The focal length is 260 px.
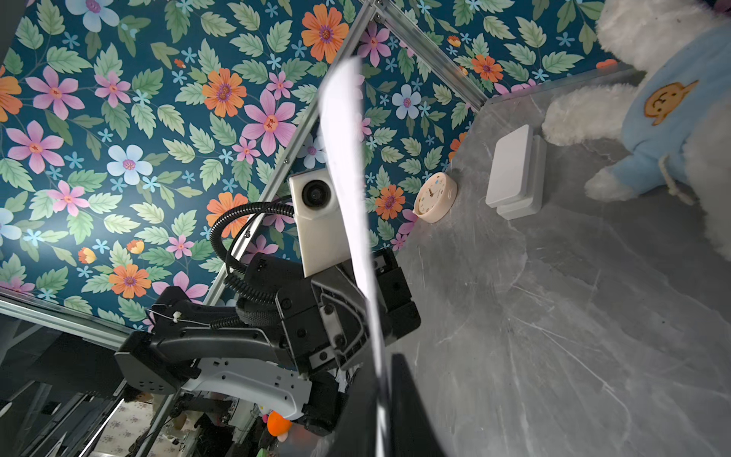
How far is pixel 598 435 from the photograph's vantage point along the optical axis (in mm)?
243

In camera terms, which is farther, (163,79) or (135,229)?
(135,229)

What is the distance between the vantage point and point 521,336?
1.140 feet

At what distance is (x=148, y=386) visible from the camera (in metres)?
0.343

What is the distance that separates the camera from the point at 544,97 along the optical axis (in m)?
0.526

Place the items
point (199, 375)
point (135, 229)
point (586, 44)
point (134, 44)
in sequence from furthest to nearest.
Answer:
point (135, 229)
point (134, 44)
point (586, 44)
point (199, 375)

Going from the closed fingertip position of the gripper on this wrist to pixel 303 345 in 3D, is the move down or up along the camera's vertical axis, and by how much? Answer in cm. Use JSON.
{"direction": "down", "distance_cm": 3.3}

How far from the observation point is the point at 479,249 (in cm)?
49.0

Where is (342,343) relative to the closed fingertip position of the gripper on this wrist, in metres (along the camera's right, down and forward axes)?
(-0.024, 0.028, 0.083)

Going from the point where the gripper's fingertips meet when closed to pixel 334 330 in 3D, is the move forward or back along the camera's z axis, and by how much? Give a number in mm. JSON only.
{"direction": "forward", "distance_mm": 85}

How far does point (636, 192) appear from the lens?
0.947 ft

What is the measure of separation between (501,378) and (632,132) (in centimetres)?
31.3

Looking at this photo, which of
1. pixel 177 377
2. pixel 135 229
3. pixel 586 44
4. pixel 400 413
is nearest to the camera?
pixel 400 413

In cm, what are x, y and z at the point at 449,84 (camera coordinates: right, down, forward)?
(21.0, -37.3, 74.4)

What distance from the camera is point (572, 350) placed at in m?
0.292

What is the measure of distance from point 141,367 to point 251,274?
213 mm

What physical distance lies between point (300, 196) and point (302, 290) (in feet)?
0.214

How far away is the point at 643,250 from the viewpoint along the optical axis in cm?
27.9

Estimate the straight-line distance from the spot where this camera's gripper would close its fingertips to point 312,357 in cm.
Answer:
11.7

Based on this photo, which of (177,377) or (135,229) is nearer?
(177,377)

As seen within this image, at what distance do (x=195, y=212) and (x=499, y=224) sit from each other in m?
0.724

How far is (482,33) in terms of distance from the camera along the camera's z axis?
0.554m

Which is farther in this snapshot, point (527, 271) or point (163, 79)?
point (163, 79)

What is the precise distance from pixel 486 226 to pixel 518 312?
0.175m

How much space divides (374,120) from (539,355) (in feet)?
2.042

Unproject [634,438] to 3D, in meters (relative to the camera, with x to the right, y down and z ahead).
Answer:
(0.226, 0.178, 0.225)

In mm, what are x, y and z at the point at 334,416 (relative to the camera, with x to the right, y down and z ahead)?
(-84, 355, 501)
